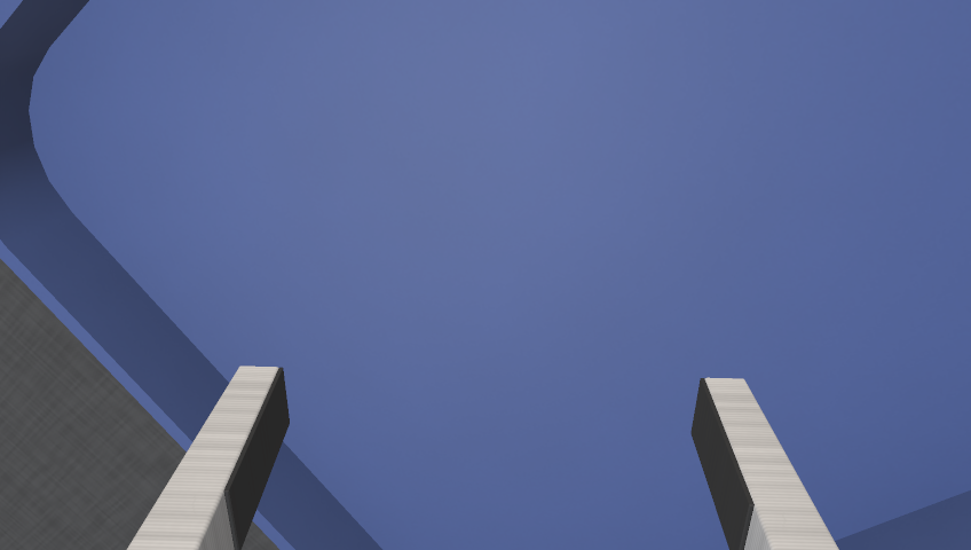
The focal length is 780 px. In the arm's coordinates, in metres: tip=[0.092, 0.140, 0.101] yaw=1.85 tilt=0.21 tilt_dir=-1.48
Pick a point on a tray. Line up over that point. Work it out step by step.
Tray: pixel (515, 250)
Spot straight below the gripper: (544, 261)
Error right in the picture: about -0.006 m
Error up in the picture: about 0.002 m
Picture right, in the arm's axes = (cos(yaw), sin(yaw)) = (cos(1.85), sin(1.85)) = (-0.276, 0.961)
Picture up, in the arm's axes = (-sin(yaw), cos(yaw)) = (-0.961, -0.276)
Move = error right * picture right + error up * picture up = -0.006 * (-0.276, 0.961) + 0.002 * (-0.961, -0.276) = (0.000, -0.006) m
Goal = tip + move = (0.092, 0.140) + (0.000, -0.006) = (0.092, 0.134) m
Distance to move = sqrt(0.000^2 + (-0.006)^2) = 0.006 m
Lined up before the move (within 0.02 m)? 0.006 < 0.02, so yes
